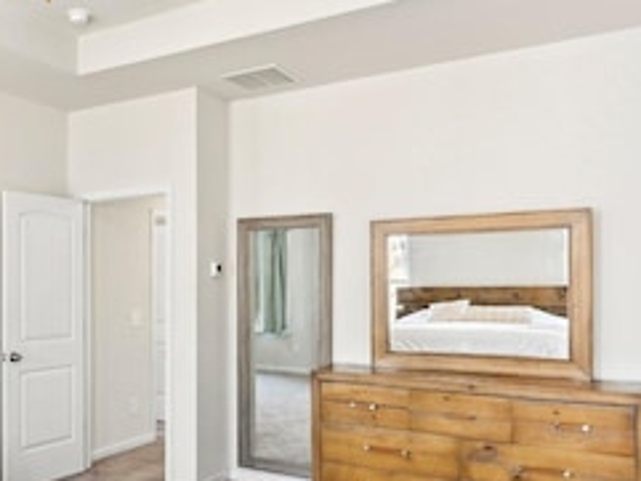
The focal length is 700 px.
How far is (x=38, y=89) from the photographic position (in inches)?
165

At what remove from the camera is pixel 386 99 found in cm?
444

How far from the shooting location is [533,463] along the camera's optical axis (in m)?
3.59

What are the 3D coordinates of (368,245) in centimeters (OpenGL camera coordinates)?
(23, -4, -442)

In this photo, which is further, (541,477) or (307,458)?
(307,458)

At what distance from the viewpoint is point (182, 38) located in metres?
3.71

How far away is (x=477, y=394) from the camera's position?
370 centimetres

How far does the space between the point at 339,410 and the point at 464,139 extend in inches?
65.7

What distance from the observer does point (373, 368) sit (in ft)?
14.1

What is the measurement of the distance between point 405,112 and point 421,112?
9 centimetres

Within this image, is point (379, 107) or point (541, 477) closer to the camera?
point (541, 477)

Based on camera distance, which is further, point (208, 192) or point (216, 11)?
point (208, 192)

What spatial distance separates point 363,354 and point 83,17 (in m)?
2.55

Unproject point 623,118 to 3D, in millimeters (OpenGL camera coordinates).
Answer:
(1407, 583, -4022)

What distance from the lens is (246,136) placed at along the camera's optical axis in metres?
4.77

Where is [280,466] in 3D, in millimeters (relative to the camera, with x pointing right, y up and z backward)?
(-286, -1484, -4548)

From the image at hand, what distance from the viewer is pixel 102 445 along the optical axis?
5.02 m

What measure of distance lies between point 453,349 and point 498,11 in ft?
5.79

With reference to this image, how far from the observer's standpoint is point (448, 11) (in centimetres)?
351

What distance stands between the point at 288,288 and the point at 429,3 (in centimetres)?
194

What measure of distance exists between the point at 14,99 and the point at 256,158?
1661 mm
